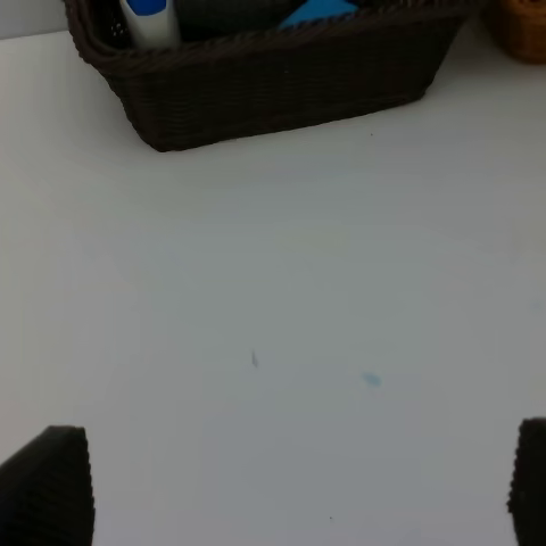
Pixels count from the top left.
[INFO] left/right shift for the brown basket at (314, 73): right by 0.9 inches
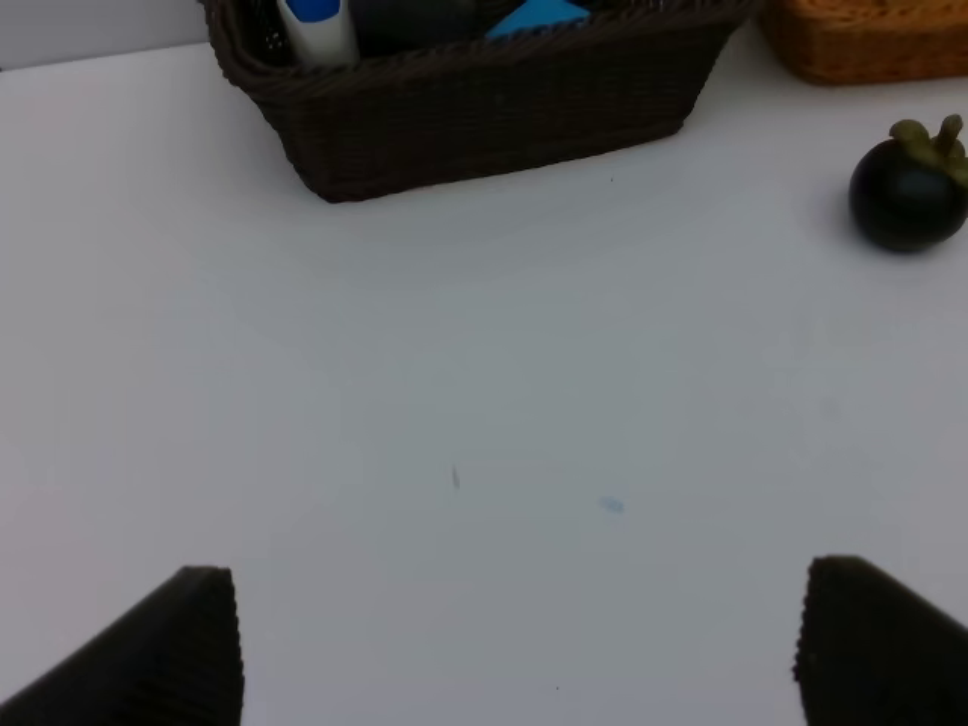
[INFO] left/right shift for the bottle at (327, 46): left by 3.5 inches
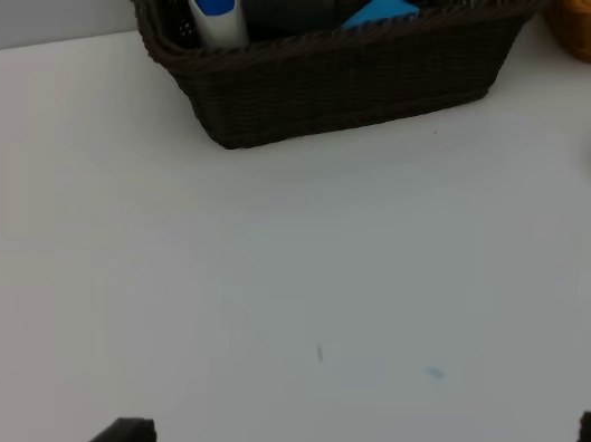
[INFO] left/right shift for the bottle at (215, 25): left by 3.7 inches
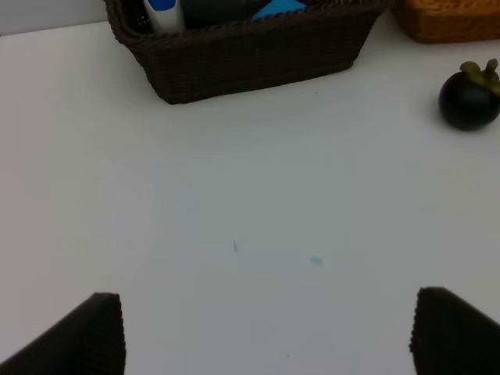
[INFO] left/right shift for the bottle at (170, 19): left by 3.4 inches
